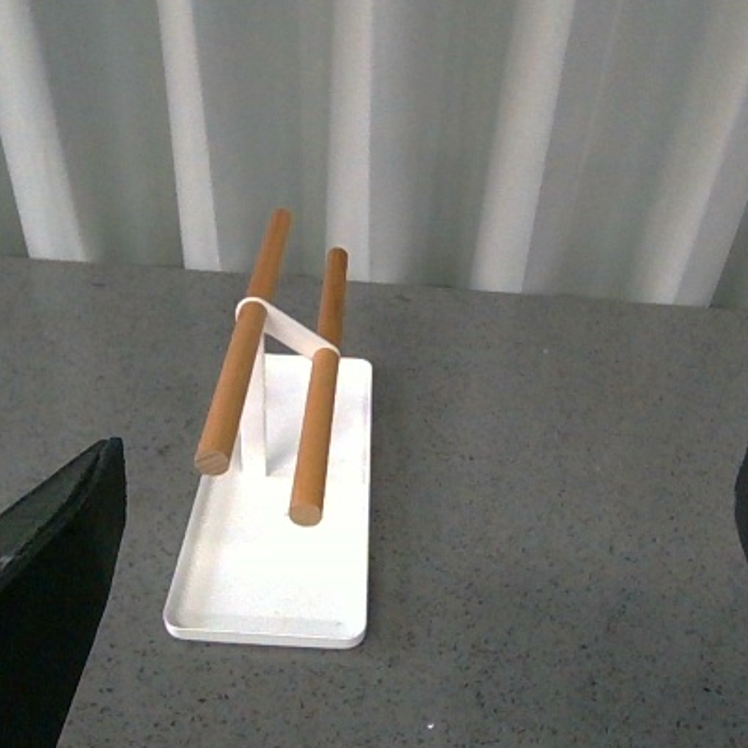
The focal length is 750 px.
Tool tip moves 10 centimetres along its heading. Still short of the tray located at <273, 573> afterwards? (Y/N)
Y
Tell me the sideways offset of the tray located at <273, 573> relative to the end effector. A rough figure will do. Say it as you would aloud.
six centimetres left
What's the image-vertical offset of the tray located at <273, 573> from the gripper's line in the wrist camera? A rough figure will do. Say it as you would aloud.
twenty-seven centimetres down
